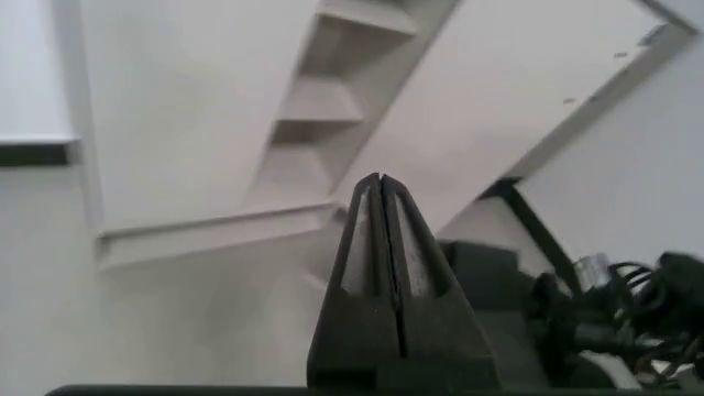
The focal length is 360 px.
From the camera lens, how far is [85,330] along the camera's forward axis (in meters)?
0.574

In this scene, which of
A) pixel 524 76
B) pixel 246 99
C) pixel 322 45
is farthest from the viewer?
pixel 322 45

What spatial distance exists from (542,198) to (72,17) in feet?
4.950

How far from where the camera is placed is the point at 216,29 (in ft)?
1.030

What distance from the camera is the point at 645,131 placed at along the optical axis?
112.2 centimetres

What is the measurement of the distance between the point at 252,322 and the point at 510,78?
0.656m

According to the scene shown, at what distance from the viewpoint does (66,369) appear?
21.83 inches

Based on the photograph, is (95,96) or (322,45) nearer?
(95,96)

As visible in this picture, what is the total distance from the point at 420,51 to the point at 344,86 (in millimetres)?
149

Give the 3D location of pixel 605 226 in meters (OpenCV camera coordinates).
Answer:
(0.932, 0.083, 1.279)

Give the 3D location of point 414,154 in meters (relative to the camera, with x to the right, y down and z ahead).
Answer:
(0.107, -0.081, 0.593)

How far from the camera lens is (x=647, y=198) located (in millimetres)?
1157

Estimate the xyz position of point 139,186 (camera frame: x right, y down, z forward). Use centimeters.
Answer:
(-23.1, -1.8, 38.9)

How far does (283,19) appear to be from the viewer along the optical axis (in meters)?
0.344

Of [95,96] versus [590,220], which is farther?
[590,220]

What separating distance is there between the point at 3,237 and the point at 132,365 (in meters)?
0.291

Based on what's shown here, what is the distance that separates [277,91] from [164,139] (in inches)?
5.11

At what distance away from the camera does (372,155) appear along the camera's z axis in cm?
59.1

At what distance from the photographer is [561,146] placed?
1335 millimetres

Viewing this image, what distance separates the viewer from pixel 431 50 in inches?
18.31

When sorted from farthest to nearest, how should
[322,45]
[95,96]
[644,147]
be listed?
[644,147], [322,45], [95,96]

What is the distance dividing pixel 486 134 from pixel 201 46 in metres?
0.432
